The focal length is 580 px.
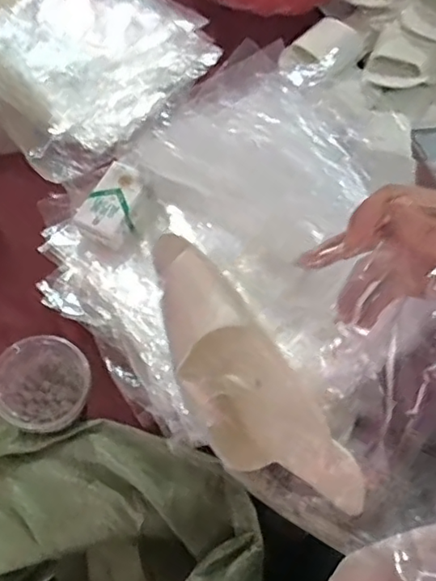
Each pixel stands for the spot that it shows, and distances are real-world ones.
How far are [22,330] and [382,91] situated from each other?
626 mm

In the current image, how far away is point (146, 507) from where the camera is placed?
66.0 cm

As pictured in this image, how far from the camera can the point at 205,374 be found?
489mm

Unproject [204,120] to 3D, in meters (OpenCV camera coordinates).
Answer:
(-0.025, -0.221, 0.815)

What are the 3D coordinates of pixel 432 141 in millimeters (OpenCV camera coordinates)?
(317, -215, 948)

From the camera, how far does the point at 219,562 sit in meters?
0.648

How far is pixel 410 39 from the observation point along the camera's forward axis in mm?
949

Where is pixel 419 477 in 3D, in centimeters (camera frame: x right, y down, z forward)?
(14.5, 14.1, 42.7)

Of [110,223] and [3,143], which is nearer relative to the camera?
[110,223]

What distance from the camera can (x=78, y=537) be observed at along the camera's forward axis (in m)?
0.635

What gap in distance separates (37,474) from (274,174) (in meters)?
0.474

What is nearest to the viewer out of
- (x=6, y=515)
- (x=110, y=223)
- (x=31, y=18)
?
(x=6, y=515)

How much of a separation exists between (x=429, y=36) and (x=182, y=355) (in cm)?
71.1

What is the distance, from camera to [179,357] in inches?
19.13

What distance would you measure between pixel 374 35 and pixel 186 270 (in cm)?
66.4

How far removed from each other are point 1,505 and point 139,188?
44.1 centimetres

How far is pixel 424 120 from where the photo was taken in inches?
37.11

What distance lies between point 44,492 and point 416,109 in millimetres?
767

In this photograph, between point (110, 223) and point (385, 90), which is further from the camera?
point (385, 90)

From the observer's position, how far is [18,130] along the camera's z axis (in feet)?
2.832

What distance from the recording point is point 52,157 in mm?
858

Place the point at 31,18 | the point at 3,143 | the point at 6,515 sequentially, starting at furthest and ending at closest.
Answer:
the point at 31,18 > the point at 3,143 > the point at 6,515
